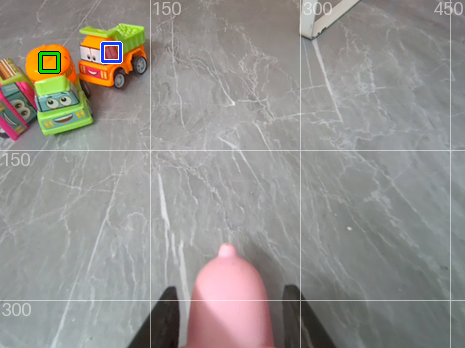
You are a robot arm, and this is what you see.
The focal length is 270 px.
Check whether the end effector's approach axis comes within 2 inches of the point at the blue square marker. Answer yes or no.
no
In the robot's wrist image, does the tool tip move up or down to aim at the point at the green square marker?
up
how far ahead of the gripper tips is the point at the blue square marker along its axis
5.1 inches
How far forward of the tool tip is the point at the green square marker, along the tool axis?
4.4 inches
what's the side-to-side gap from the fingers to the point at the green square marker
left: 4.4 inches
